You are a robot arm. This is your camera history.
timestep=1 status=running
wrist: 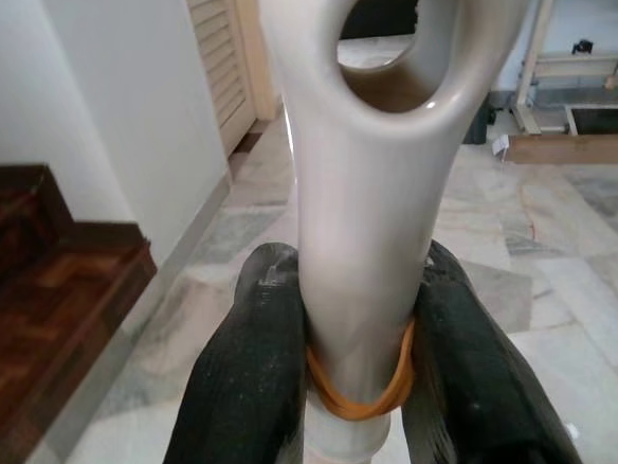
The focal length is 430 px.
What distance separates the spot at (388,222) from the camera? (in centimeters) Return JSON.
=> {"result_cm": 6.0}
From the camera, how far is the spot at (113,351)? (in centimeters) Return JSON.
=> {"result_cm": 100.8}
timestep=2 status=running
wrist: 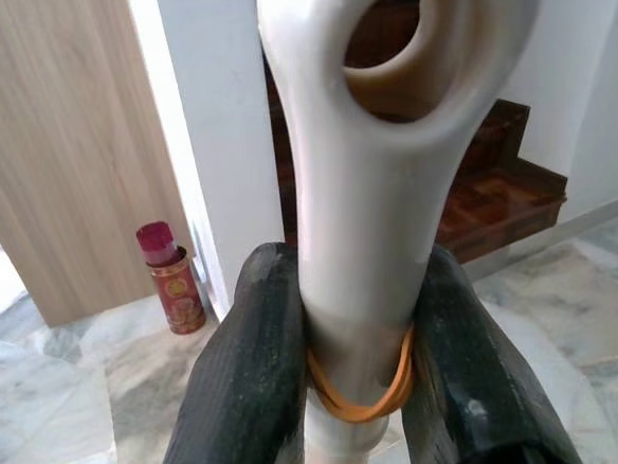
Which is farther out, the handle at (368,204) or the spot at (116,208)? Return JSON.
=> {"result": "spot at (116,208)"}
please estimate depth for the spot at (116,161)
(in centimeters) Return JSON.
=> {"result_cm": 111.2}
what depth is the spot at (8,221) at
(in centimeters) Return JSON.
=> {"result_cm": 107.9}
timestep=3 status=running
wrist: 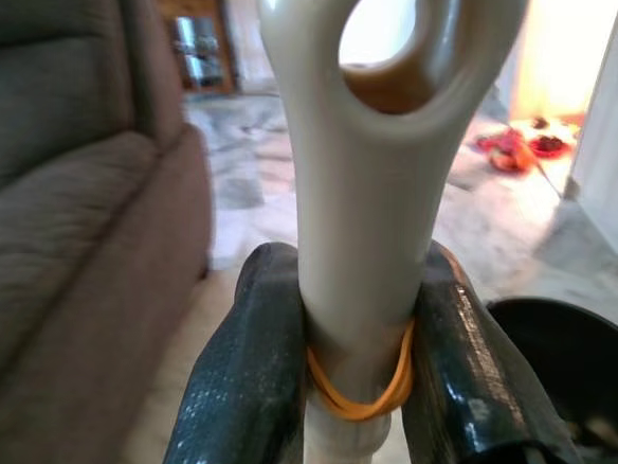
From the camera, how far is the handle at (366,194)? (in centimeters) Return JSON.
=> {"result_cm": 5.8}
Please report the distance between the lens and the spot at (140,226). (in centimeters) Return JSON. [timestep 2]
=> {"result_cm": 122.6}
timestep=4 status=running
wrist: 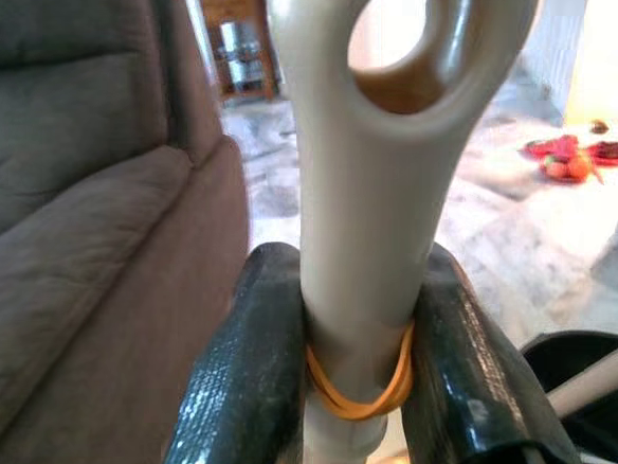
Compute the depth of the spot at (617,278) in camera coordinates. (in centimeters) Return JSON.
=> {"result_cm": 114.9}
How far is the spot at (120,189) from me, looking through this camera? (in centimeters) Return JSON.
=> {"result_cm": 77.1}
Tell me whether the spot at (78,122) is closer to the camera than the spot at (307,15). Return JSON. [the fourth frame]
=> {"result": false}
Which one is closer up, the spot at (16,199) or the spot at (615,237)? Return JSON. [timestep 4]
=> {"result": "spot at (16,199)"}
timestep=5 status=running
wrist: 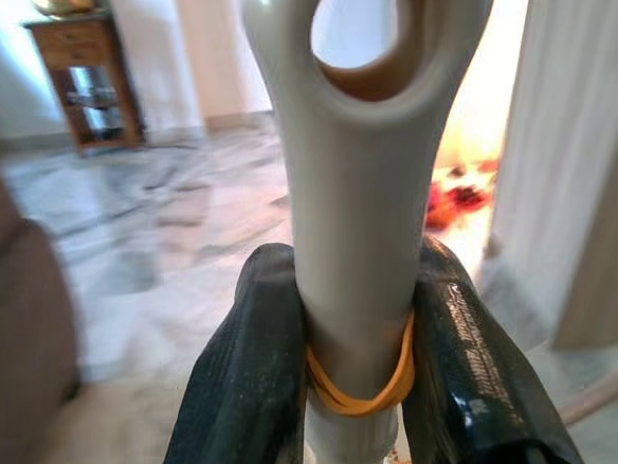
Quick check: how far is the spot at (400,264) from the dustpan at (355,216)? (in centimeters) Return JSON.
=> {"result_cm": 1.2}
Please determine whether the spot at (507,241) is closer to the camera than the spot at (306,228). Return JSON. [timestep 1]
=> {"result": false}
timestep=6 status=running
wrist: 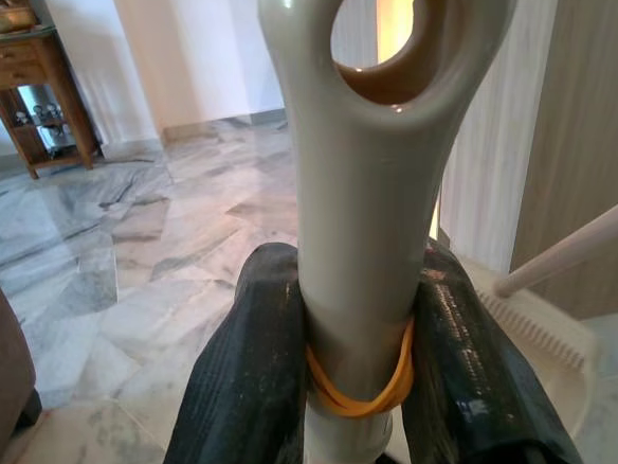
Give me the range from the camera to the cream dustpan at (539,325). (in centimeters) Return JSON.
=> {"result_cm": 41.4}
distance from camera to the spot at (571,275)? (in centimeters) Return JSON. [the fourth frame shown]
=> {"result_cm": 117.7}
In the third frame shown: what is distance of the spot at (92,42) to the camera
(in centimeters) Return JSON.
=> {"result_cm": 81.6}
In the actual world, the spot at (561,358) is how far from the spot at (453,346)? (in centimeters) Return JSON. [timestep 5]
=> {"result_cm": 112.3}
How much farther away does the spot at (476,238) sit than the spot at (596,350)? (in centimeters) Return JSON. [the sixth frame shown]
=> {"result_cm": 70.3}
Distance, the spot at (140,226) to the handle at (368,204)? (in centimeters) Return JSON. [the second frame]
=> {"result_cm": 126.4}
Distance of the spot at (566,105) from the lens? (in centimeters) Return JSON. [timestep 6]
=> {"result_cm": 76.1}
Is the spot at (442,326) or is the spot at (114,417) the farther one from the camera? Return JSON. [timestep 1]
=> {"result": "spot at (114,417)"}
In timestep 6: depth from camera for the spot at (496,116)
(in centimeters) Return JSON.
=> {"result_cm": 91.1}
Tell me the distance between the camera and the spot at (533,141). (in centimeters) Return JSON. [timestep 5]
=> {"result_cm": 102.2}
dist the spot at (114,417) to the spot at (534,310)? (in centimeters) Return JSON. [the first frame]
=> {"result_cm": 99.7}
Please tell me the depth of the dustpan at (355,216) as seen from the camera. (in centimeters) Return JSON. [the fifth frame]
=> {"result_cm": 6.0}
